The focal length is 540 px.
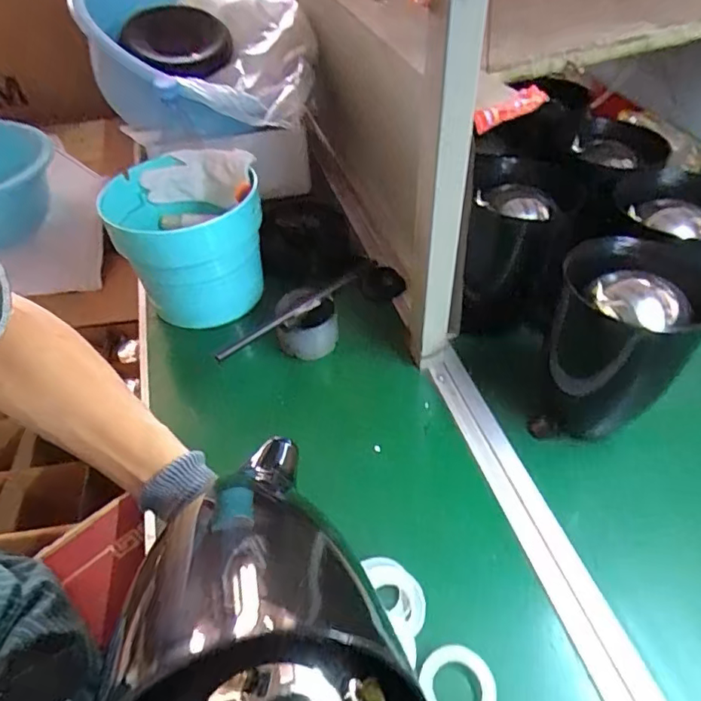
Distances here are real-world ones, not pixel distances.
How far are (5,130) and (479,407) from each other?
3.966 feet

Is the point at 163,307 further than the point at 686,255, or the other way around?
the point at 163,307

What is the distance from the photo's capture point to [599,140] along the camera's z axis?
26.70 inches

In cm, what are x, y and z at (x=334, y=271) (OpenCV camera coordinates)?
(-2.3, -11.3, 77.9)

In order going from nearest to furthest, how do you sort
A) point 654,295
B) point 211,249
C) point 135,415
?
point 135,415, point 654,295, point 211,249

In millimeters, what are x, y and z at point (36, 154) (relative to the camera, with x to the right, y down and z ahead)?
(-683, -426, 1181)

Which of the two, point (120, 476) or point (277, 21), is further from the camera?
point (277, 21)

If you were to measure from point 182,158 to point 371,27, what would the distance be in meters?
0.294

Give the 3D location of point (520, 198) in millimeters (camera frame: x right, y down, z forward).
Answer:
(186, -166, 593)

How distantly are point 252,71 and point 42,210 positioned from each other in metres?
0.703

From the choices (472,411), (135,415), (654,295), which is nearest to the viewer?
(135,415)

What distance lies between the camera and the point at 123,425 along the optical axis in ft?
1.256

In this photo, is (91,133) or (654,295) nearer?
(654,295)

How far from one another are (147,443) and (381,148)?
61.7 cm

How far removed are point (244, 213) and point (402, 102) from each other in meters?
0.237

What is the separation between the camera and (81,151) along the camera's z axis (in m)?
1.505

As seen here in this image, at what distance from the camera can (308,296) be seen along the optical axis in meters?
0.645

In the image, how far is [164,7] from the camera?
89.5 cm

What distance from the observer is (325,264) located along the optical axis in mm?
795

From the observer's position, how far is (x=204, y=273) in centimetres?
68.9

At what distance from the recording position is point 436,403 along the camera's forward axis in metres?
0.604

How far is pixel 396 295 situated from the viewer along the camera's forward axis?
75.2 cm

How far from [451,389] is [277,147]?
432 mm
